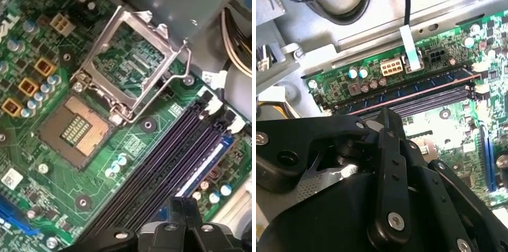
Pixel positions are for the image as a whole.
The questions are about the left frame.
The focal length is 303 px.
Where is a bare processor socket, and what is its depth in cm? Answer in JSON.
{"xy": [78, 130], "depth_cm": 21.8}
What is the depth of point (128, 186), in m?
0.22
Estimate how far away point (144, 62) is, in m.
0.21
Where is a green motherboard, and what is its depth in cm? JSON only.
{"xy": [15, 129], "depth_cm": 21.7}
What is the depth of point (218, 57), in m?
0.23
